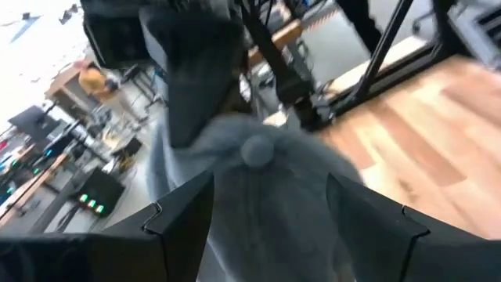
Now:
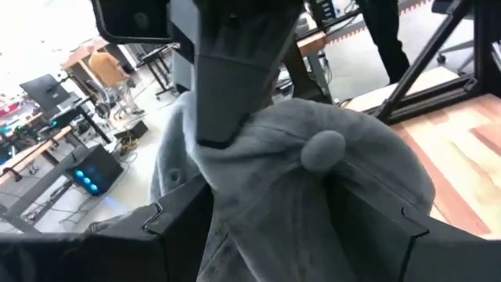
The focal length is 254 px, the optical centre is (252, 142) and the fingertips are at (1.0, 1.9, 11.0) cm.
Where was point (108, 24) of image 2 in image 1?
[103, 55]
